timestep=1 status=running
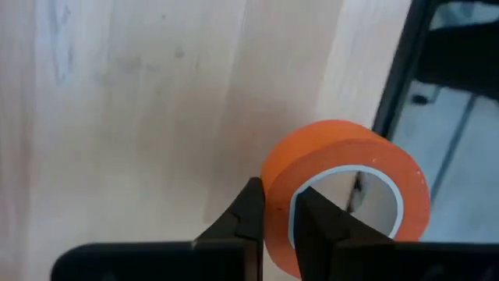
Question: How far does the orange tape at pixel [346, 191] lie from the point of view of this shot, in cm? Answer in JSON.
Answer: {"answer_cm": 14.6}

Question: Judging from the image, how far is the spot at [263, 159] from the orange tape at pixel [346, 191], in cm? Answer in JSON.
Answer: {"answer_cm": 5.7}

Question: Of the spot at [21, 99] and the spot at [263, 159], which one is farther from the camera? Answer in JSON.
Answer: {"answer": "spot at [263, 159]"}

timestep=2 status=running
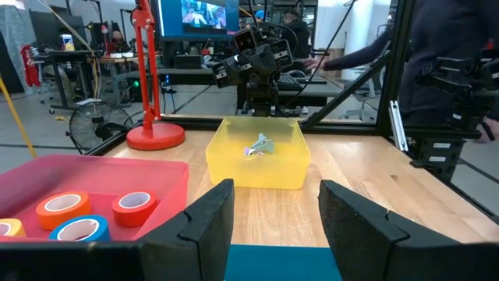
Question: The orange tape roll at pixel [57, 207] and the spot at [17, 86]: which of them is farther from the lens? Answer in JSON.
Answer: {"answer": "spot at [17, 86]"}

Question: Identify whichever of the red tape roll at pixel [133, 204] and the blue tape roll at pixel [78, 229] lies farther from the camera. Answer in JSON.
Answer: {"answer": "red tape roll"}

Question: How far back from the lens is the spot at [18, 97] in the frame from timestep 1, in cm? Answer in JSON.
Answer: {"answer_cm": 8.3}

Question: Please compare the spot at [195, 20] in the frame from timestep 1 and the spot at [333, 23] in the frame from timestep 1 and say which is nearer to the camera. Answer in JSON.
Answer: {"answer": "spot at [195, 20] in the frame from timestep 1"}

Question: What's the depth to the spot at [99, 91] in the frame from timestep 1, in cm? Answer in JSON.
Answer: {"answer_cm": 9.1}

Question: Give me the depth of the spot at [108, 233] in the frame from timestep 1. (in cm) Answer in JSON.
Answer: {"answer_cm": 10.6}

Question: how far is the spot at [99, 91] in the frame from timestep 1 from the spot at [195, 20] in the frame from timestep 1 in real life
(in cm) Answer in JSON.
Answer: {"answer_cm": 4.5}

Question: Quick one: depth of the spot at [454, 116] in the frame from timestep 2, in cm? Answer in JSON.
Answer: {"answer_cm": 75.2}

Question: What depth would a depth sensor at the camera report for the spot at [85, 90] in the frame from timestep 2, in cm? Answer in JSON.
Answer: {"answer_cm": 436.2}

